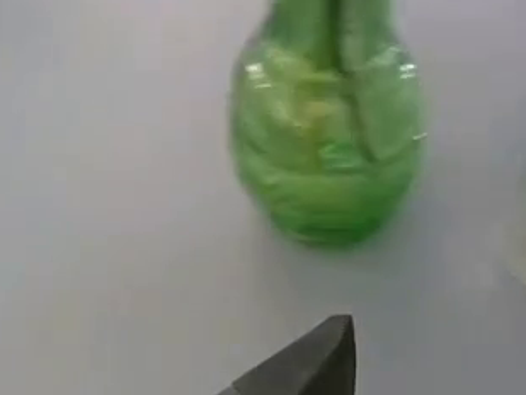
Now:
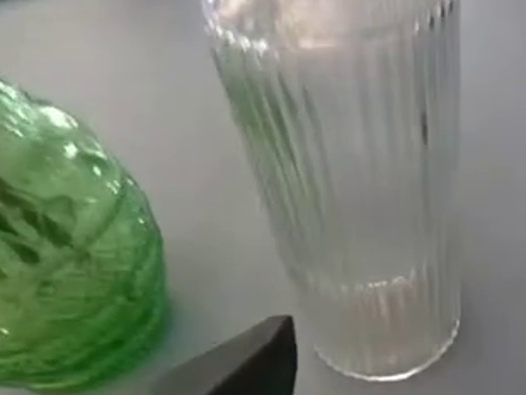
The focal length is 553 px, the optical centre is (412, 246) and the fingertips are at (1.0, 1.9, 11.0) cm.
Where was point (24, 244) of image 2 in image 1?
[353, 152]
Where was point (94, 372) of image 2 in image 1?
[330, 239]
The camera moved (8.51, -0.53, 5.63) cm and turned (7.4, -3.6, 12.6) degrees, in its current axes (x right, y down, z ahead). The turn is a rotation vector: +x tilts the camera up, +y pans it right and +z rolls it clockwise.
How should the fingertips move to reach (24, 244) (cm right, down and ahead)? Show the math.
In image 1: (353, 152)
Lens distortion: small
With the camera's turn undone = (353, 152) rotated by (-7.4, 3.6, -12.6) degrees = (377, 235)
Shift in x = 377 − 24 = 353 px
Pixels from centre = 377 − 412 = -35 px
Depth = (focal length × move right − pixels from centre × move ahead) / shift = (553 × 8.51 − (-35) × 5.63) / 353 = (4706.03 − (-197.05)) / 353 = 4903.08 / 353 = 13.9 cm
Right of the camera ≈ -9.9 cm
Down from the camera ≈ -0.1 cm
Offset = (right, down, depth) − fingertips = (-9.9, -0.1, 13.9) − (1.0, 1.9, 11.0) = (-10.9, -2.0, 2.9) cm
Between the fingers? no
